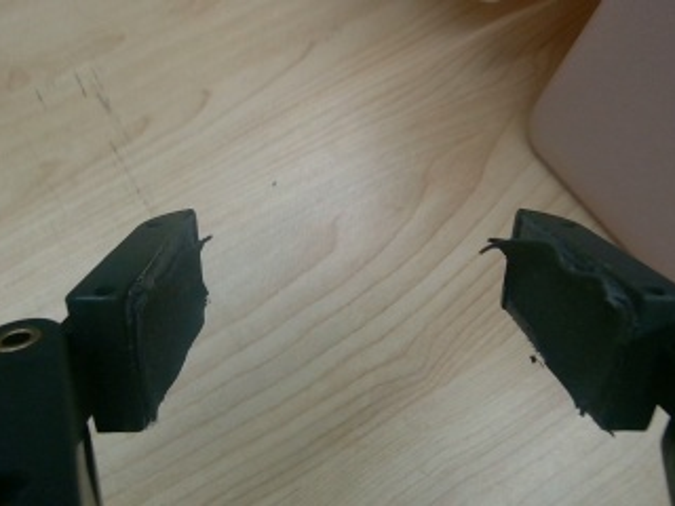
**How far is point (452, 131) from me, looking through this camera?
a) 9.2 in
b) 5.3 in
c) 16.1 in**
a

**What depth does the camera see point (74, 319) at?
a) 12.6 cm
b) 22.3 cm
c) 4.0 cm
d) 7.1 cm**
d

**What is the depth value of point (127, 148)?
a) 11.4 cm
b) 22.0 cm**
b

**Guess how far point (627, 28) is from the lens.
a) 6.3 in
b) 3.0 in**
a

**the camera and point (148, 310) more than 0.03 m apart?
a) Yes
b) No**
a

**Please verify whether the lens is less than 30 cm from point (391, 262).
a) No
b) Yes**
b

